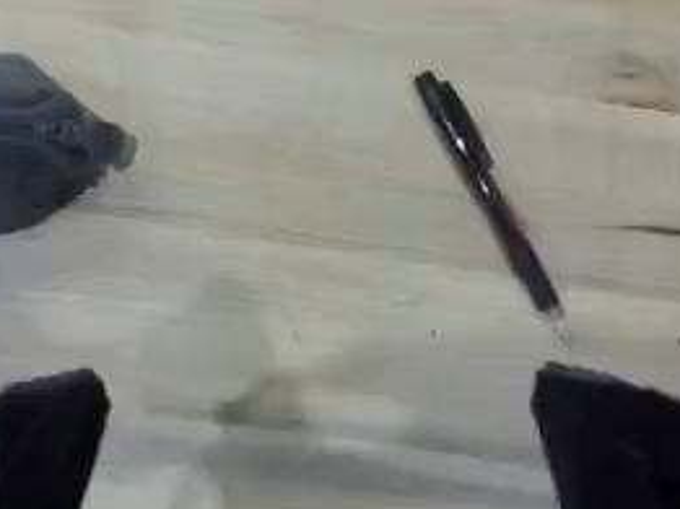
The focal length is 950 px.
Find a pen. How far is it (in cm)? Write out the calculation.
Position in the image: (452, 123)
Endpoints: (425, 74), (572, 340)
Size in pixels = sqrt((572 - 425)^2 + (340 - 74)^2) = 304 px
True size: about 14.5 cm
Depth = focal length * true size / size in pixels = 950 * 14.5 / 304 = 45.3 cm
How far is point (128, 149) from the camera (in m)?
0.453
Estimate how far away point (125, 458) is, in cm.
44.7
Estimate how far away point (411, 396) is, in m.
0.453
